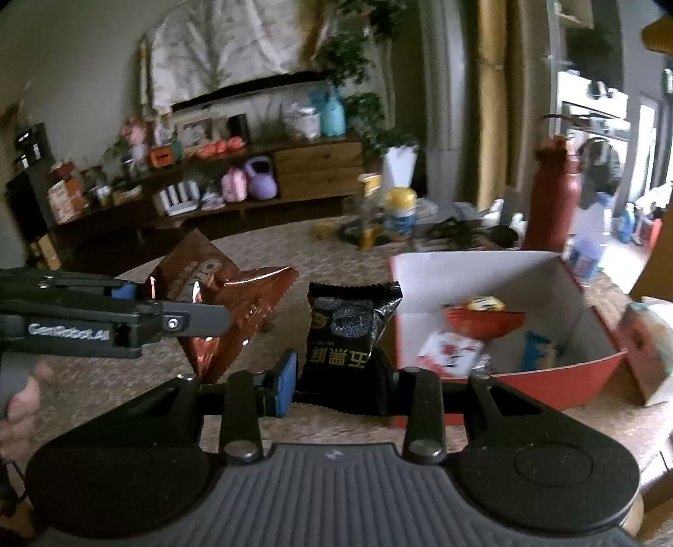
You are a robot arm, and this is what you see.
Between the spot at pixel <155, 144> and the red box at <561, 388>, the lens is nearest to the red box at <561, 388>.
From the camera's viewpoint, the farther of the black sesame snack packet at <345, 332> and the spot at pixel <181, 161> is the spot at pixel <181, 161>.
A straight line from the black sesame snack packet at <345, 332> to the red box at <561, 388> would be 0.3 metres long.
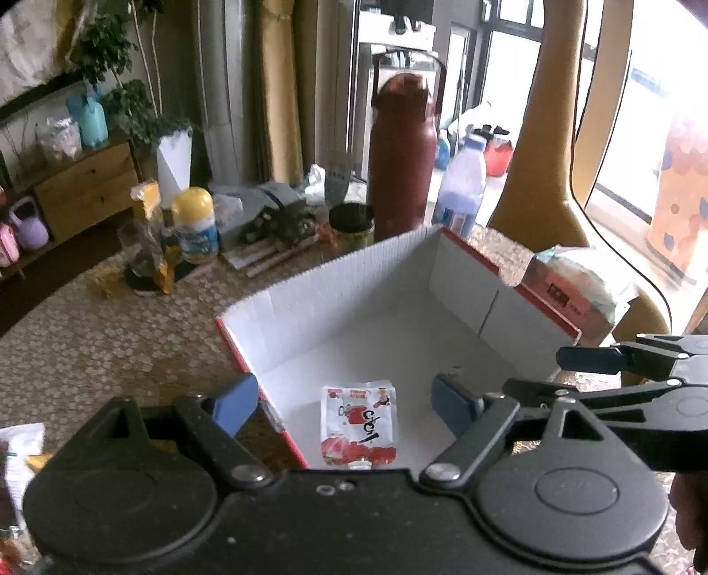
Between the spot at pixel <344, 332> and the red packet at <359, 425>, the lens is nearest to the red packet at <359, 425>.
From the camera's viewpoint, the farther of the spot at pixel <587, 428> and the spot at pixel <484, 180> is the spot at pixel <484, 180>.
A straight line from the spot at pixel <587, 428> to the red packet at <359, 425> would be 0.2 metres long.
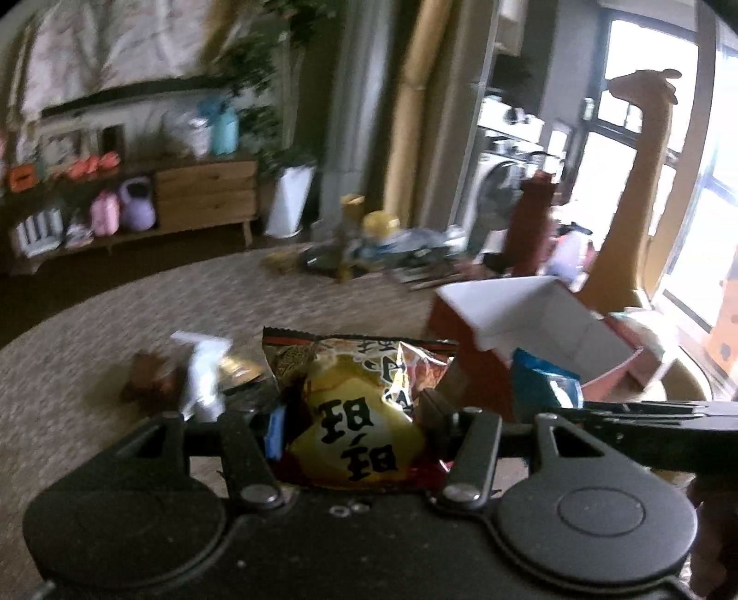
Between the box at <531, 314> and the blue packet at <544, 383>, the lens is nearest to the blue packet.
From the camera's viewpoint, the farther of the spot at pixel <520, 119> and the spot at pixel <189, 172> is the spot at pixel <520, 119>.
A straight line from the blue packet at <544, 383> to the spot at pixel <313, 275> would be 0.5 metres long.
